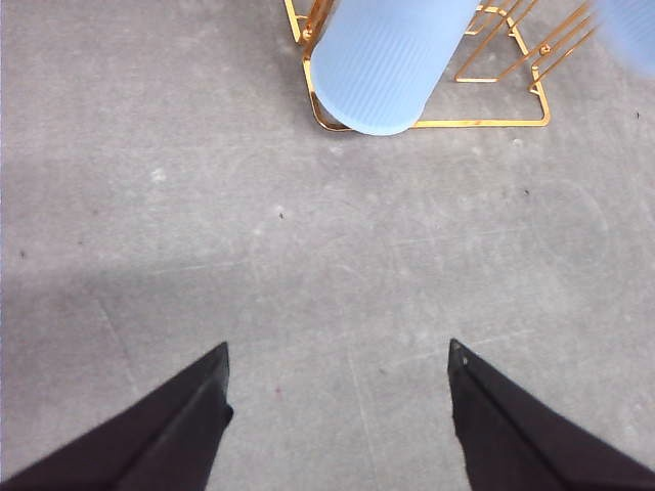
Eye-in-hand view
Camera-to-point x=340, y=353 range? 29.7 cm
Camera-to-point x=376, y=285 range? 32.1 cm
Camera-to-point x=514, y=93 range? 43.3 cm
